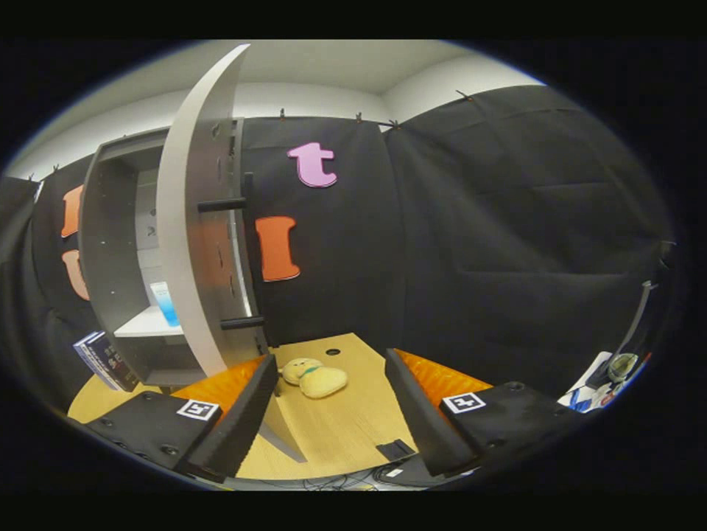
- please estimate depth for the point at (174, 339)
Report lengths in m. Answer in a sentence.
- Its depth is about 0.653 meters.
- Can you tell how far the lone grey cabinet is from the camera? Report lengths in m. Tell me briefly.
- About 0.456 meters.
- If I drew a straight line from the point at (129, 269) to the point at (134, 285), how long would it be? Report lengths in m. Tell me briefly.
- Roughly 0.062 meters.
